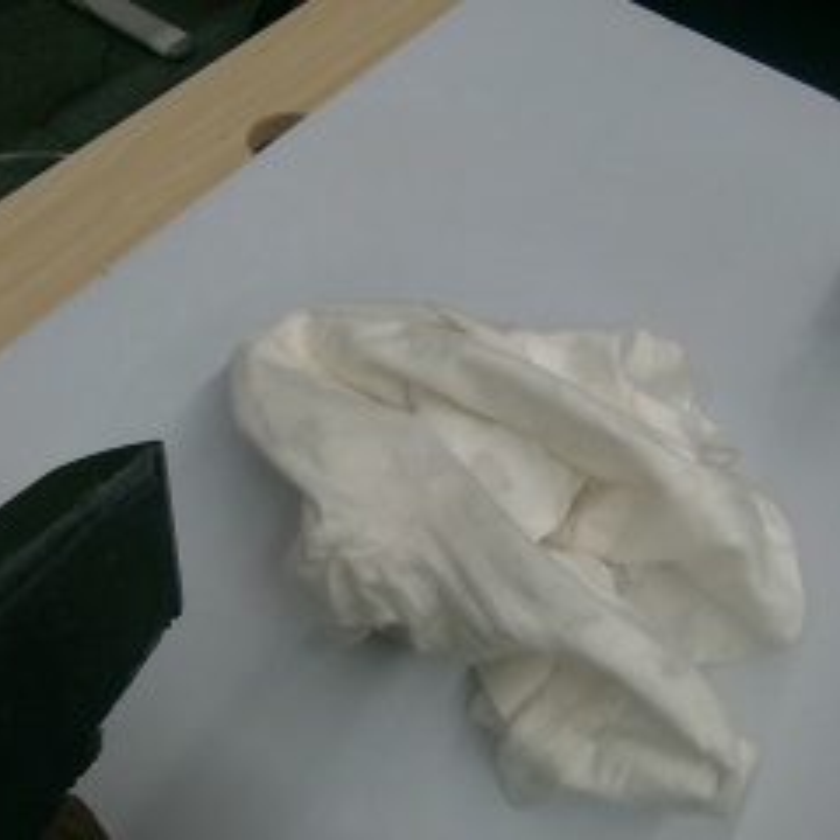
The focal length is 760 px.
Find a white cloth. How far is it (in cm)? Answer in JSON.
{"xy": [568, 526], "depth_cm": 29.4}
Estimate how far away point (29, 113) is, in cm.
135.8
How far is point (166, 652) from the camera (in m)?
0.292
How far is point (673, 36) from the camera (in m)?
0.518
